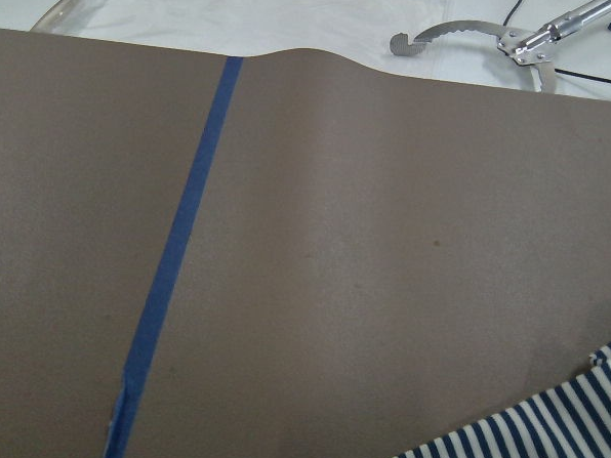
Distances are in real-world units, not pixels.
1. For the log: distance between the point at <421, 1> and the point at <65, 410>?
They're about 507 mm apart.
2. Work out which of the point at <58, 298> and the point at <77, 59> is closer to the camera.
The point at <58, 298>.
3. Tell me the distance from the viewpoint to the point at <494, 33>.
The depth is 458 mm.
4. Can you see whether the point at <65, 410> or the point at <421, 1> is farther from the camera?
Probably the point at <421, 1>.
